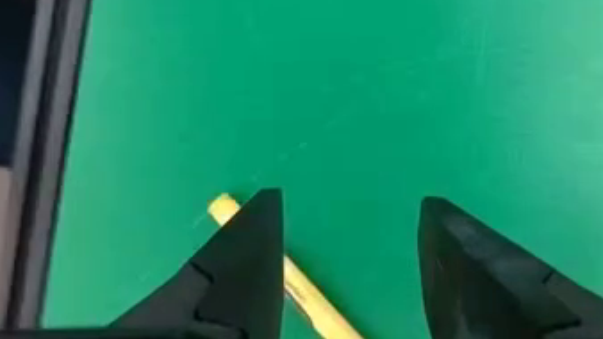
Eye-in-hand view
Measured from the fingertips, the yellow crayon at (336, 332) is 76 millimeters away.
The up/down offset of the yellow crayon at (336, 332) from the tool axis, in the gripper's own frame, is 63 millimeters down.
